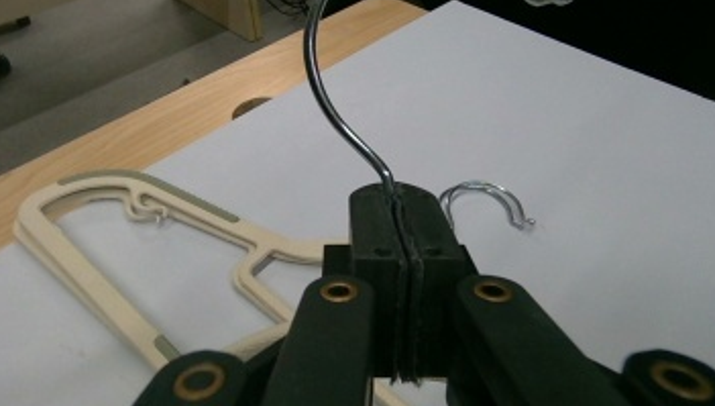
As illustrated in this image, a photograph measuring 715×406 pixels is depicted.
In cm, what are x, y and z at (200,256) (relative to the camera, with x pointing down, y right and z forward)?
(3.1, -9.1, 25.4)

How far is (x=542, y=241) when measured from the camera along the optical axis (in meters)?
0.26

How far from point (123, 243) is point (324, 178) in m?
0.13

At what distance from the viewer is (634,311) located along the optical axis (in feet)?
0.77

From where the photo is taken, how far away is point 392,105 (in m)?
0.35

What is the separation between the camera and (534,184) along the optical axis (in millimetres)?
294

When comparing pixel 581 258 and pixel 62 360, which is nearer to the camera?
pixel 62 360

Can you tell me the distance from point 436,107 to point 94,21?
1810 mm

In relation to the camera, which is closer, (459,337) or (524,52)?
(459,337)

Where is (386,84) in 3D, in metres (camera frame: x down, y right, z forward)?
(-0.098, 0.023, 0.364)

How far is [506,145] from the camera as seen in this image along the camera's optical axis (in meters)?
0.32

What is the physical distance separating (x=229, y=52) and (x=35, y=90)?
0.62 meters

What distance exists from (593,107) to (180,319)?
329mm

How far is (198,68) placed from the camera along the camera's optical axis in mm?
1446

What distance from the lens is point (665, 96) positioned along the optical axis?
0.35 m

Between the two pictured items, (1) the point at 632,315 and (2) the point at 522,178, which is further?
(2) the point at 522,178

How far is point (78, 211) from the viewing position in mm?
273

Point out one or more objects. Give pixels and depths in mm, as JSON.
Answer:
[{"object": "small hook", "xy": [485, 190], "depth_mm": 289}]
